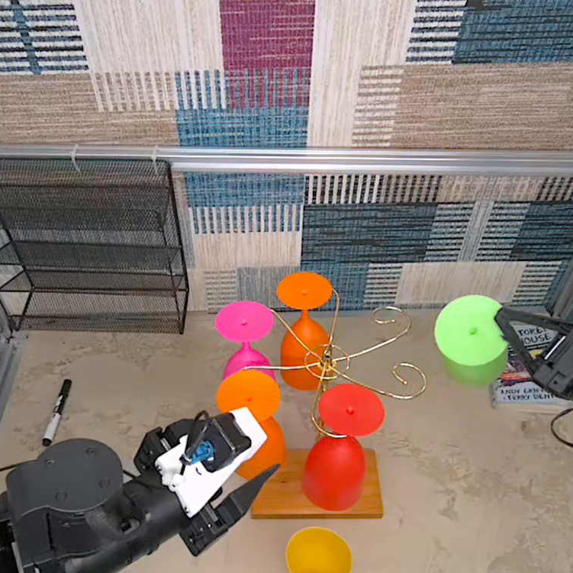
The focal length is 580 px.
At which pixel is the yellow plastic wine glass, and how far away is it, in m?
(319, 561), 0.793 m
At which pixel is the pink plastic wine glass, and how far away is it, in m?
(246, 323), 0.754 m
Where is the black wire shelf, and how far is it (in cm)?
(63, 245), 112.9 cm
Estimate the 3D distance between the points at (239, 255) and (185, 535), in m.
0.77
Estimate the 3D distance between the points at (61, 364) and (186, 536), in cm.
76.5
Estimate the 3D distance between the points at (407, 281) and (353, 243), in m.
0.16
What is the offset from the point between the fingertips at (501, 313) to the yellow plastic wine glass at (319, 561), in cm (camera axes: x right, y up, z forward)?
-16.8, -31.9, 19.6
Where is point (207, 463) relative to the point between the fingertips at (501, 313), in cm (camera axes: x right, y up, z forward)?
-28.5, -12.4, -19.2
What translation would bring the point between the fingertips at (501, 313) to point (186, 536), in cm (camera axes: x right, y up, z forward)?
-31.1, -19.9, -10.7
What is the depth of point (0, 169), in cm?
94.9
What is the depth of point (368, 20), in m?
0.82
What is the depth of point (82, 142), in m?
0.96
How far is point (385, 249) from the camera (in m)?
1.16
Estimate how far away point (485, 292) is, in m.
1.25
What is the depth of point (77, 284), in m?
1.19
